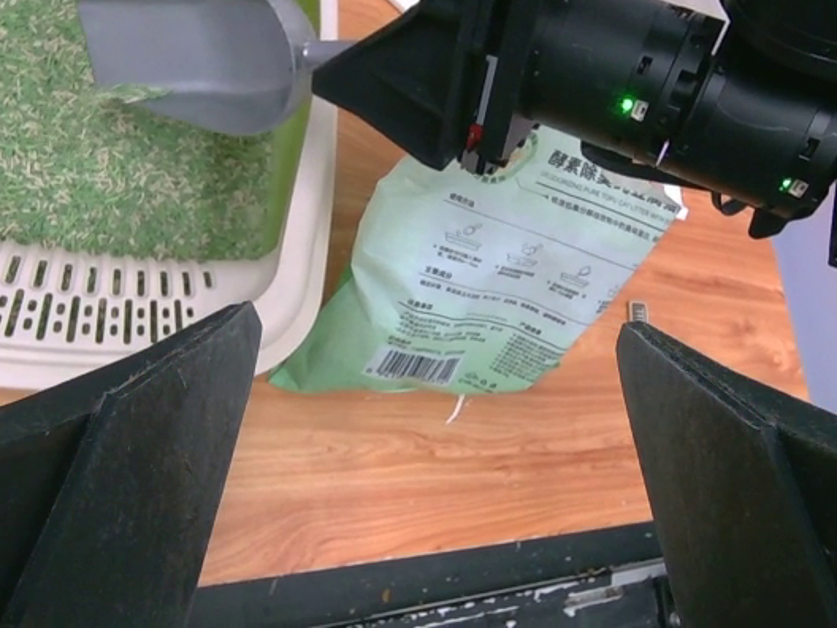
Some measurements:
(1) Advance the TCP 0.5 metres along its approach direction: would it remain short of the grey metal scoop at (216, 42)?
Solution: no
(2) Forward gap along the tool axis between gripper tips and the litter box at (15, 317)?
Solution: 0.087 metres more.
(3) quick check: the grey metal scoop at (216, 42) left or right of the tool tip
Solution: It's left for the grey metal scoop at (216, 42).
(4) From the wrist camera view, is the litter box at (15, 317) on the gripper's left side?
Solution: yes
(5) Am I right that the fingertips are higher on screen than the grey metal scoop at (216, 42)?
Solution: No.
